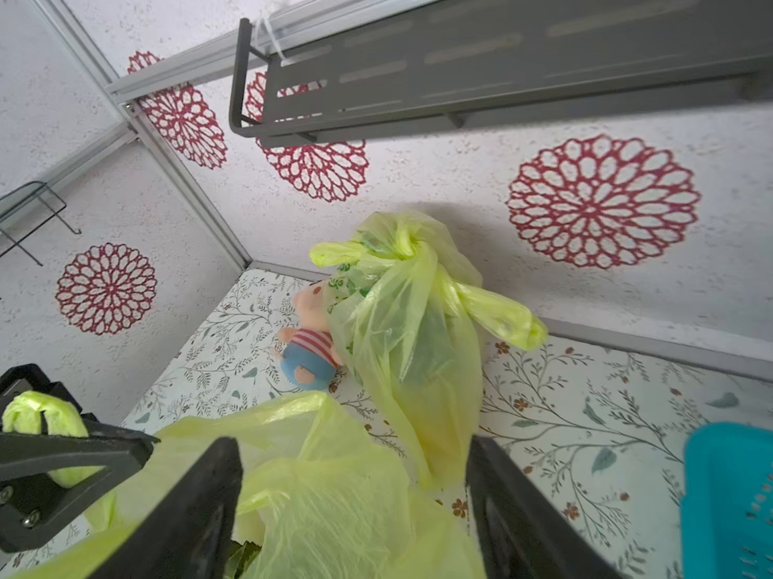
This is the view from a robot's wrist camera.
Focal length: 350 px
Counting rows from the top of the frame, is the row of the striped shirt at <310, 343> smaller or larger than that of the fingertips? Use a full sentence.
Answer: The row number is smaller for the striped shirt at <310, 343>.
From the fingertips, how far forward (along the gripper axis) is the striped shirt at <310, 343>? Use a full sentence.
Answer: The fingertips would draw even with the striped shirt at <310, 343> after a forward move of 355mm.
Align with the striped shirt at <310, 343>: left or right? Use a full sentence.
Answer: Relative to the end effector, the striped shirt at <310, 343> falls on the left.
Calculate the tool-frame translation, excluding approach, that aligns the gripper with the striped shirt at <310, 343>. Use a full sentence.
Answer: To center the striped shirt at <310, 343> on the tool axis, the gripper moves 69mm to the left and 251mm down.
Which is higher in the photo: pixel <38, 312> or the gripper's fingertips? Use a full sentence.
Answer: Pixel <38, 312> is higher in the photo.
